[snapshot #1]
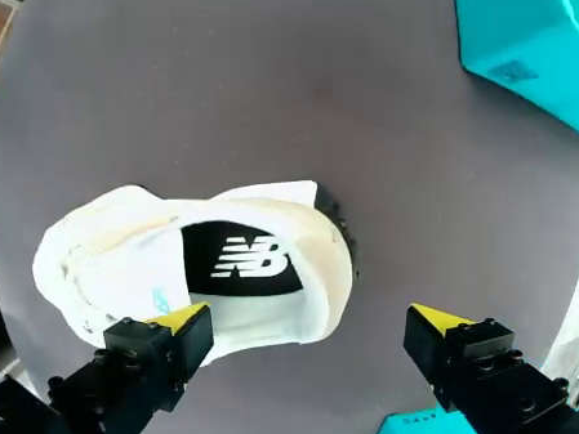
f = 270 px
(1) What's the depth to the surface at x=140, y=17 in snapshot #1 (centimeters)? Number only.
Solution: 18.4
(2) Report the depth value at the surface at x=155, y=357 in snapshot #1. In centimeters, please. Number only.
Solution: 6.6
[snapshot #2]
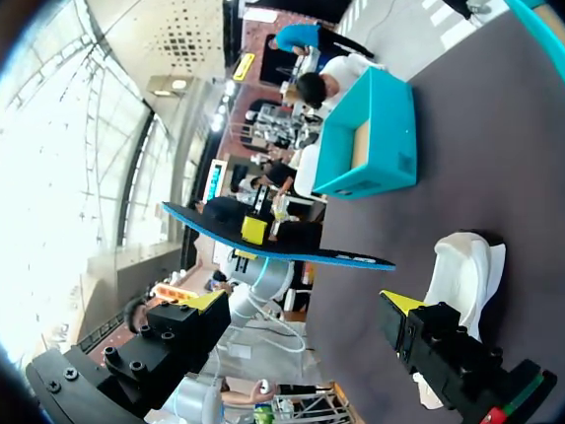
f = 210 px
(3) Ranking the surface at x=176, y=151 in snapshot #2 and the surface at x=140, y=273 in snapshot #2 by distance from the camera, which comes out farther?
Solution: surface at x=176, y=151 in snapshot #2
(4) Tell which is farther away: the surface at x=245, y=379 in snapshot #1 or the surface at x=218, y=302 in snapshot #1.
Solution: surface at x=245, y=379 in snapshot #1
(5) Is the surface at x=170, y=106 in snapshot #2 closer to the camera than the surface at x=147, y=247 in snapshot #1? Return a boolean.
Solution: false
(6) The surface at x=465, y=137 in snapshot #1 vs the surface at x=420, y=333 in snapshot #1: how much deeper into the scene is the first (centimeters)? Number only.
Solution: 12.1
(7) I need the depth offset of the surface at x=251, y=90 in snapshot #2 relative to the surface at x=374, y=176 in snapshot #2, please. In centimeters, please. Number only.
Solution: 554.4
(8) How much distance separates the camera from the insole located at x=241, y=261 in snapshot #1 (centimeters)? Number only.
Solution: 18.2
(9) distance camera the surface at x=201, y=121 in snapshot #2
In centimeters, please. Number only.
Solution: 613.6
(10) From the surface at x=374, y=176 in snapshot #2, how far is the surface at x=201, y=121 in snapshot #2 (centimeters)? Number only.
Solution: 706.7
